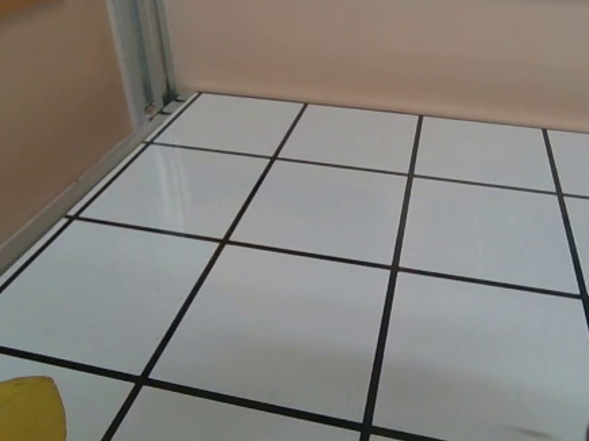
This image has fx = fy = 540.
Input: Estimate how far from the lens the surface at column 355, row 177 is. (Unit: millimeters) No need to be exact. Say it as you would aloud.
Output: Three hundred seventy-three millimetres.
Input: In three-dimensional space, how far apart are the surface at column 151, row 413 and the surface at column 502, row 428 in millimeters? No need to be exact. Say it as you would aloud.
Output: One hundred forty-four millimetres.
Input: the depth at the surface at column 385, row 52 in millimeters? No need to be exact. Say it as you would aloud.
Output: Four hundred seventy-three millimetres.
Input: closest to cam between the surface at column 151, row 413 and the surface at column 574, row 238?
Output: The surface at column 151, row 413.
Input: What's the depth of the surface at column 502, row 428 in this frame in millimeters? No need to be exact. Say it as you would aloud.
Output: Two hundred fifteen millimetres.
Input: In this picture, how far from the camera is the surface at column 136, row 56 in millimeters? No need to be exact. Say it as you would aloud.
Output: Five hundred six millimetres.
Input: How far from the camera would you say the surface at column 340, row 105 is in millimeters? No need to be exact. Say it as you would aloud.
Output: Five hundred thirteen millimetres.
